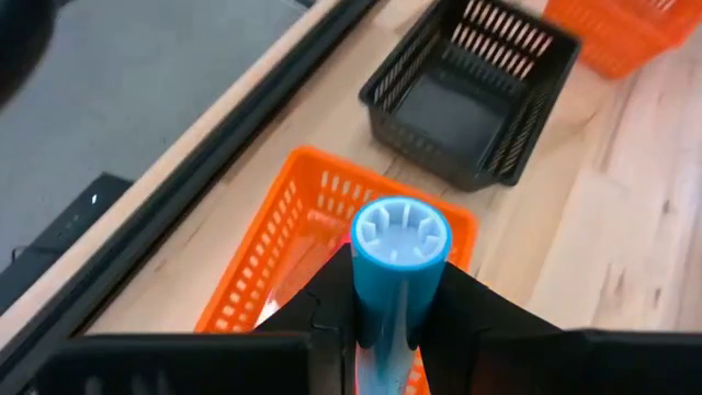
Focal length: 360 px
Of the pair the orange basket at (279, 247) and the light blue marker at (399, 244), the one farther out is the orange basket.
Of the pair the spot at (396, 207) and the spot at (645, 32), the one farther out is the spot at (645, 32).
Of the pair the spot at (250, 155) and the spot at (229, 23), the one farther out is the spot at (229, 23).
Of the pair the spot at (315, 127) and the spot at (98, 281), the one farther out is the spot at (315, 127).
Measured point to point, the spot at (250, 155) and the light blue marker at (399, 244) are 21.6 cm apart.
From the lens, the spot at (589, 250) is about 26.0 cm away.
